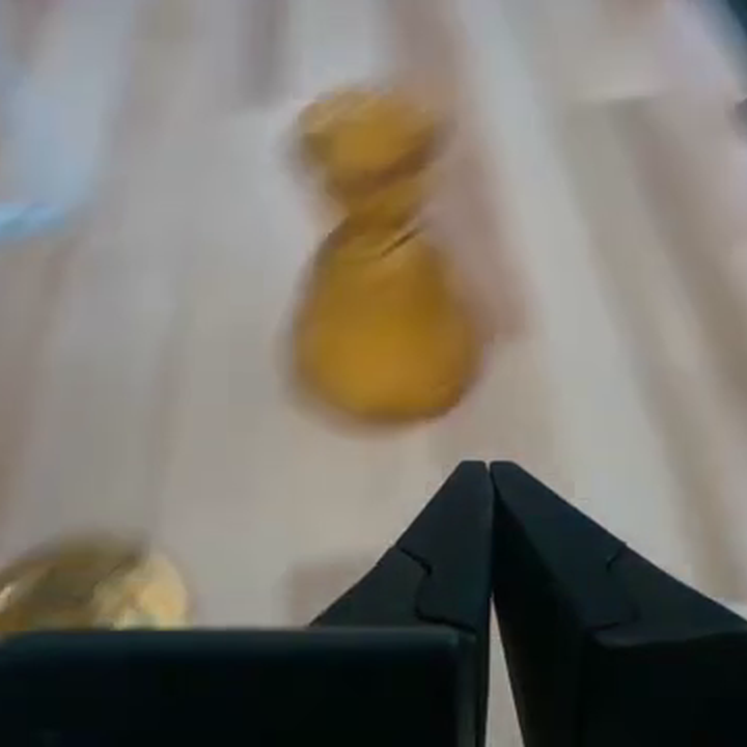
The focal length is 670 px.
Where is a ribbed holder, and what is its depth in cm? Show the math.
Position in the image: (374, 281)
Edge pixels: (386, 92), (386, 422)
Size in pixels = 422 - 92 = 330 px
Real size ≈ 10.4 cm
Distance from the camera = focal length · real size / size in pixels = 670 · 10.4 / 330 = 21.1 cm
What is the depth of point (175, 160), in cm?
31.7
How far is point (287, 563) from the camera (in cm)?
20.9
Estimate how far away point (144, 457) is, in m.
0.230
